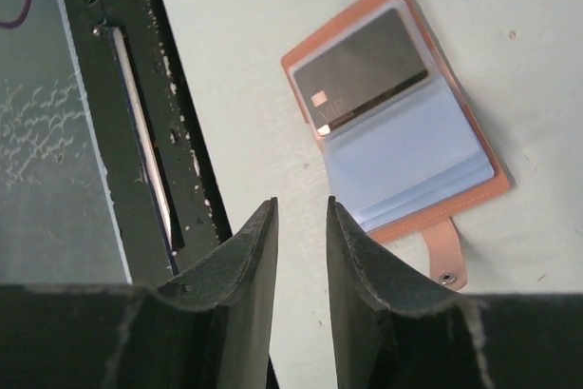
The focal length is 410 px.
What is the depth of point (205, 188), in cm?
36.0
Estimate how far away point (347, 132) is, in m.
0.281
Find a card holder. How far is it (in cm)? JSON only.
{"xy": [404, 201], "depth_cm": 26.1}
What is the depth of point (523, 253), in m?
0.241
